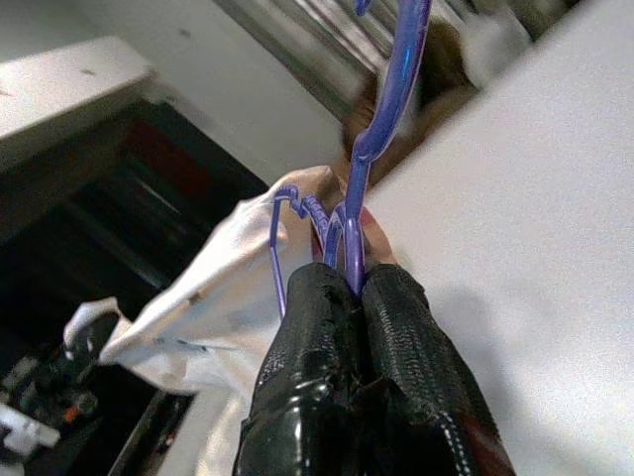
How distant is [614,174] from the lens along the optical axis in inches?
11.64

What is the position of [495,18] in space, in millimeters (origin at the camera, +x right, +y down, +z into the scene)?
(503, -605, 1126)

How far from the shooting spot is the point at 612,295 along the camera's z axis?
23.6cm

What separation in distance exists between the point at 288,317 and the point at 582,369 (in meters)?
0.221

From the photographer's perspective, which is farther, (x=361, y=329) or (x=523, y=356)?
(x=523, y=356)

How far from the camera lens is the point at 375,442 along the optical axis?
0.062m

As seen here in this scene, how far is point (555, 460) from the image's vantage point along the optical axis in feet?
0.666

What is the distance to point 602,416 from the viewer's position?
0.653ft

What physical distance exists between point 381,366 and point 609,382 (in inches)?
8.14

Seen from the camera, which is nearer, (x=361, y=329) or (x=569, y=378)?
(x=361, y=329)

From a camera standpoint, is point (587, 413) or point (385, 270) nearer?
point (385, 270)

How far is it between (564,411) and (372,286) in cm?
19.9

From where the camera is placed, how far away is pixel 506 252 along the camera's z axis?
337 millimetres

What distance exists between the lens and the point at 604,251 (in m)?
0.259

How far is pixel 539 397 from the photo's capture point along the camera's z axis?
23.1 centimetres

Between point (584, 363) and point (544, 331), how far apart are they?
0.115 feet

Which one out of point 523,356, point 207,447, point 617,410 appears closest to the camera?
point 617,410

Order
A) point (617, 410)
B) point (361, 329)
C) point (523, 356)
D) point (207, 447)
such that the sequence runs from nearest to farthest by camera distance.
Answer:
1. point (361, 329)
2. point (617, 410)
3. point (523, 356)
4. point (207, 447)

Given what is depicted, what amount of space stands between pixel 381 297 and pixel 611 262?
24.3 cm

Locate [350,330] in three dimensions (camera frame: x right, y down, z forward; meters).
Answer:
(0.006, 0.017, 0.069)

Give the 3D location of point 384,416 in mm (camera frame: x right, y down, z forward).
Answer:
(10, 28, 61)

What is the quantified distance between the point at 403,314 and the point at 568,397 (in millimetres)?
206

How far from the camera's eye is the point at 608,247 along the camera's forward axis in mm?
259
